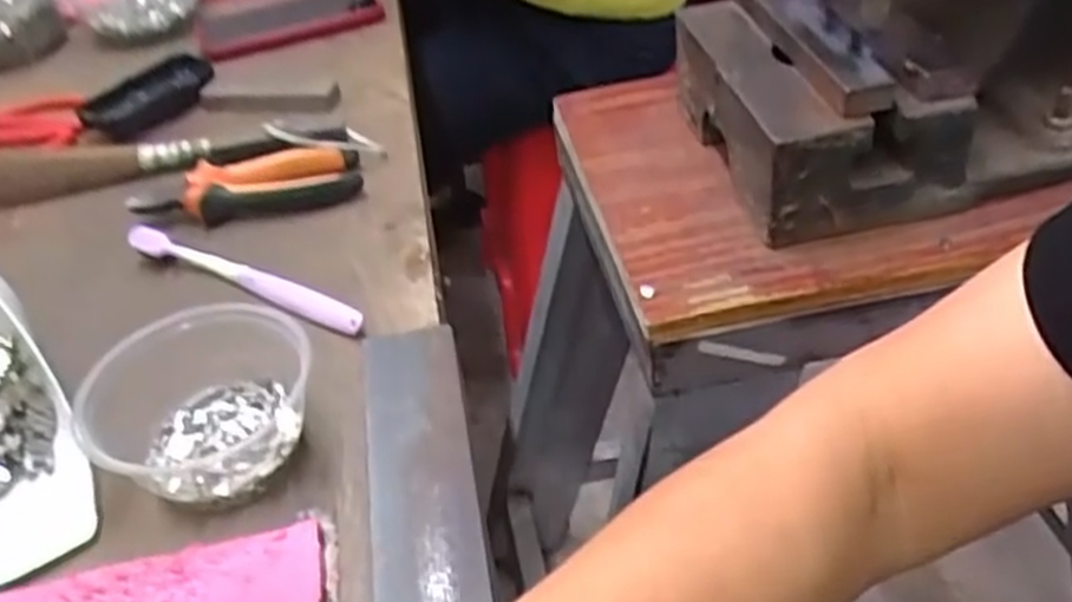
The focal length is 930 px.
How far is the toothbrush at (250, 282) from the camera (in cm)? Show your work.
Edge pixels: (129, 232), (363, 325)
Physical size across the view ≈ 15.1 cm
Size in pixels = √((363 − 129)² + (325 − 232)²) = 252 px
Distance = focal length × physical size ÷ size in pixels = 930 × 15.1 ÷ 252 = 55.7 cm
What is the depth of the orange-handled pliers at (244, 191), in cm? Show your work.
Edge pixels: (126, 205), (359, 172)
Physical size across the view ≈ 15.9 cm
Size in pixels = √((359 − 126)² + (205 − 172)²) = 235 px
Distance = focal length × physical size ÷ size in pixels = 930 × 15.9 ÷ 235 = 62.9 cm
